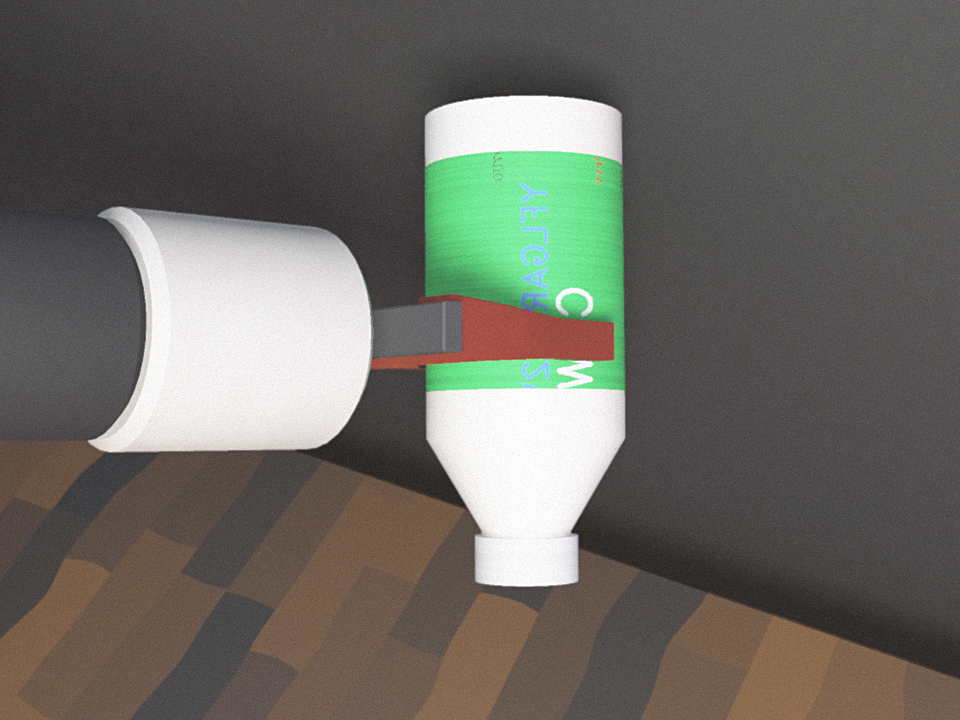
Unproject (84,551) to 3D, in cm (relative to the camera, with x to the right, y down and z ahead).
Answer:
(-18.4, 8.9, 67.6)

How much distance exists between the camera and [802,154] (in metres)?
0.442

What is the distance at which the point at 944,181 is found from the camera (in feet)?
1.382

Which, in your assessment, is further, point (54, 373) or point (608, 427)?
point (608, 427)

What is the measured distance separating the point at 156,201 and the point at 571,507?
34.4cm

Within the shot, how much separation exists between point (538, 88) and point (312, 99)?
0.362 feet

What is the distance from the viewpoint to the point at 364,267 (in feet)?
2.065

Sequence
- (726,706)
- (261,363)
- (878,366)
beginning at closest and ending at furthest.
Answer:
(261,363) < (878,366) < (726,706)

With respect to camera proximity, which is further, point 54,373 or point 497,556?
point 497,556

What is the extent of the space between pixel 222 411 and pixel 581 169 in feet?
0.422

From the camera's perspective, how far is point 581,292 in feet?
1.316

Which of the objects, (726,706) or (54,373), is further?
(726,706)

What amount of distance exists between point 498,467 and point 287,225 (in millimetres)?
91

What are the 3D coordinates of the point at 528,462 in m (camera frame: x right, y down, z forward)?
(0.013, 0.028, 0.399)

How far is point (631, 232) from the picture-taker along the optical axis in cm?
51.5

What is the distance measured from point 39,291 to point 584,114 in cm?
16.7

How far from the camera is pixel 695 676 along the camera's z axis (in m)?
0.554

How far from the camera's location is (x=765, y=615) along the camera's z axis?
0.563 m

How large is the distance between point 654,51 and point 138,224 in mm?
183

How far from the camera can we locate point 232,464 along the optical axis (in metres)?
0.688

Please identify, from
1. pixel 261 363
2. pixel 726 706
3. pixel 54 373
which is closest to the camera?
pixel 54 373

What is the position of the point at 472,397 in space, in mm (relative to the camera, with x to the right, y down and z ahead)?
(-2, 10, 400)

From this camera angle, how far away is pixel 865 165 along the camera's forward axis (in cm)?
43.2
